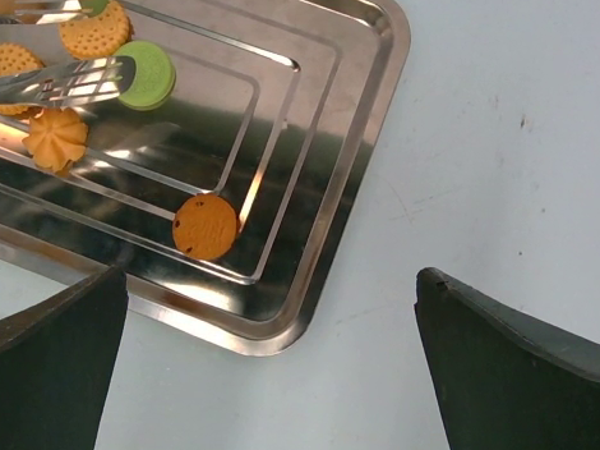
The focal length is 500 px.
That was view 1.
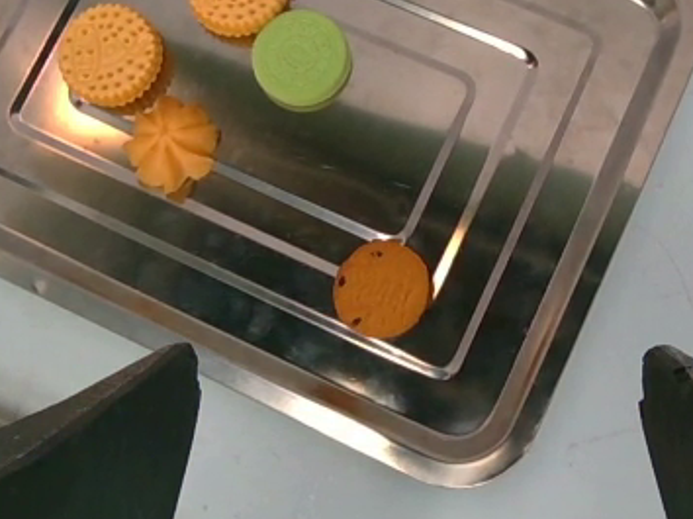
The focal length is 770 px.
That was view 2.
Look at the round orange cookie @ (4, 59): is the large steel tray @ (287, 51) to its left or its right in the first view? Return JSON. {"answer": "right"}
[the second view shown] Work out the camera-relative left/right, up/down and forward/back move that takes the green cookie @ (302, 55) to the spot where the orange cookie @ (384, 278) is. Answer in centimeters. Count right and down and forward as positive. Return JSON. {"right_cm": 3.8, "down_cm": 10.2, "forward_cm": -1.6}
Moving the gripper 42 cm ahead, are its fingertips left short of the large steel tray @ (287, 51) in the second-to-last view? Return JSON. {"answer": false}
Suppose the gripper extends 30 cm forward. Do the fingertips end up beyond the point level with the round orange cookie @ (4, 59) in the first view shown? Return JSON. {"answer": true}
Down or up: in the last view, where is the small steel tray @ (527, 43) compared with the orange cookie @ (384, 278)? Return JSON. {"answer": "up"}
